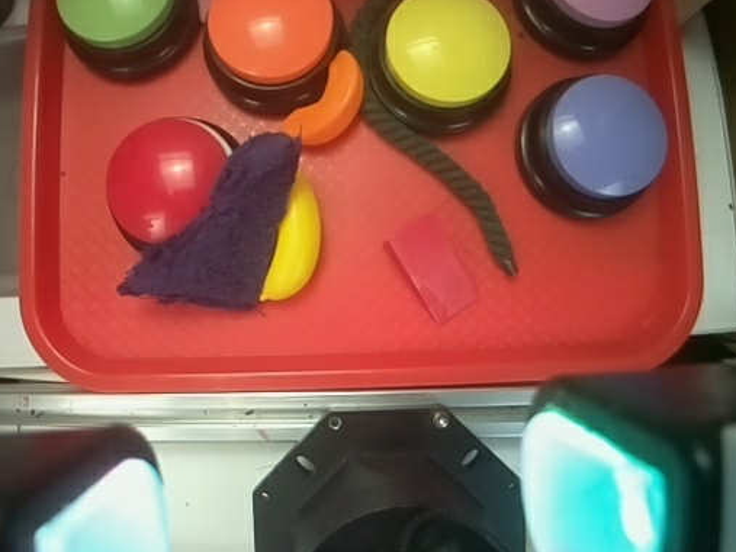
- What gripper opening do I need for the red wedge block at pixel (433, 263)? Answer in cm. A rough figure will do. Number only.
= 3
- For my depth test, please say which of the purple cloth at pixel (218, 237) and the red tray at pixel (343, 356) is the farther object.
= red tray
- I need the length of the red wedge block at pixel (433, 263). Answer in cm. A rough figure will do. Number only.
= 6
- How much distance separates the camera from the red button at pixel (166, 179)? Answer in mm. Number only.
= 253
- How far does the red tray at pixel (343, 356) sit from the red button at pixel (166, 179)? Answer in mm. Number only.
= 141
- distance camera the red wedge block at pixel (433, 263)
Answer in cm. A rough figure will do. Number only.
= 28
